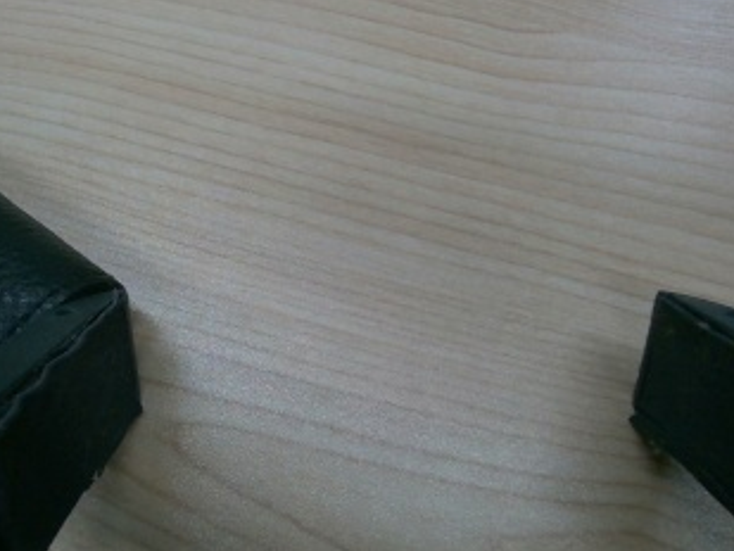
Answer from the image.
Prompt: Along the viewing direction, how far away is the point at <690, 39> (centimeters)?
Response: 14.4 cm.

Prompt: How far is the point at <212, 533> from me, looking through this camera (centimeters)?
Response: 8.5 cm.

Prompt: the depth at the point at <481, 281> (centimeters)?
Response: 10.8 cm.

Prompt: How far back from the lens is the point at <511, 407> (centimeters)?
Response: 9.6 cm.

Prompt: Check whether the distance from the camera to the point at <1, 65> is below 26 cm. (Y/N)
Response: Y.

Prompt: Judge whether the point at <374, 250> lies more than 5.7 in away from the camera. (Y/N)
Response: N.

